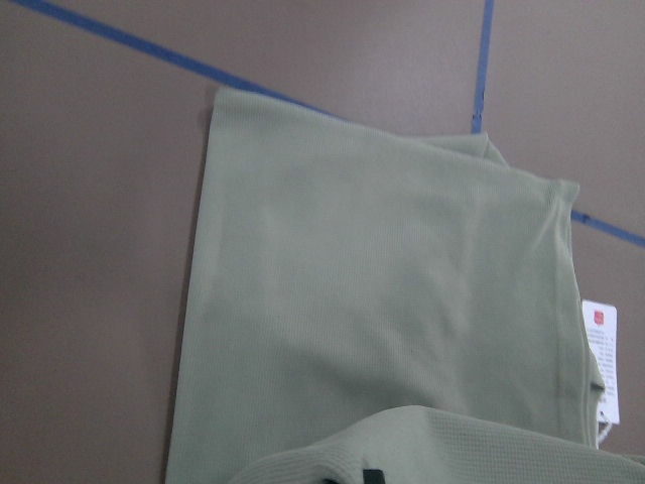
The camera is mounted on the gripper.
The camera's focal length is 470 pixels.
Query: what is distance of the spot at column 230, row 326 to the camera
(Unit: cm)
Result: 31.5
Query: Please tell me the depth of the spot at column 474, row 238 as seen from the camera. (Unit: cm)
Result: 39.4
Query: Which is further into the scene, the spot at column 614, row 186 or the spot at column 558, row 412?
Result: spot at column 614, row 186
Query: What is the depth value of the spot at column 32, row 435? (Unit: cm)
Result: 26.9
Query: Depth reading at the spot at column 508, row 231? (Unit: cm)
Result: 40.8
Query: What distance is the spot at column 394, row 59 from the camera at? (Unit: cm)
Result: 41.6
